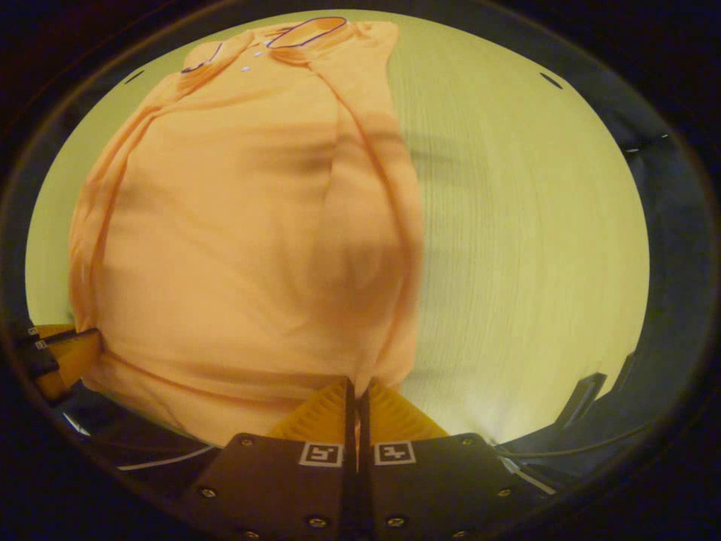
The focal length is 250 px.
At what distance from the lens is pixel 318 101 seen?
0.416 feet

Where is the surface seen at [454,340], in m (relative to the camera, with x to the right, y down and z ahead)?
(0.055, 0.046, 0.127)

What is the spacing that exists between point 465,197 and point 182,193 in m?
0.179

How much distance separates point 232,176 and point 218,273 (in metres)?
0.065

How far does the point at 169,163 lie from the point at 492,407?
311mm

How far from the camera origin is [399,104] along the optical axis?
0.134 meters

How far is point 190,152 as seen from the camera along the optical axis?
11.8cm

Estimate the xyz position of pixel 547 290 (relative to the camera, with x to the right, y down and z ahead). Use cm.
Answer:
(13.5, 1.5, 13.5)

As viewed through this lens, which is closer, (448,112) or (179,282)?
(179,282)

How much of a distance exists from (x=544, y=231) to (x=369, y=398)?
0.172 meters

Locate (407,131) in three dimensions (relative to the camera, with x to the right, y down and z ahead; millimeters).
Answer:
(31, -104, 132)

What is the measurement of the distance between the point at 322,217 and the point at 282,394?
11.5 cm

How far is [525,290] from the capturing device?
0.437ft

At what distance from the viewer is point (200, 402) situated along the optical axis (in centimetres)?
11.1

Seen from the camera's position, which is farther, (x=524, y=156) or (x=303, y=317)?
(x=524, y=156)

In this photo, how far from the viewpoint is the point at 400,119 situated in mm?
133

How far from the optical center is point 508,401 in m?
0.131

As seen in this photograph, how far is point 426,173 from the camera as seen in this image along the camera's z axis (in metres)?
0.131

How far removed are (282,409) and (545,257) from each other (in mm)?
209

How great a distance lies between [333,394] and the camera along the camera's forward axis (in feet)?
0.358

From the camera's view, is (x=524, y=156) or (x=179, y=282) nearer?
(x=179, y=282)
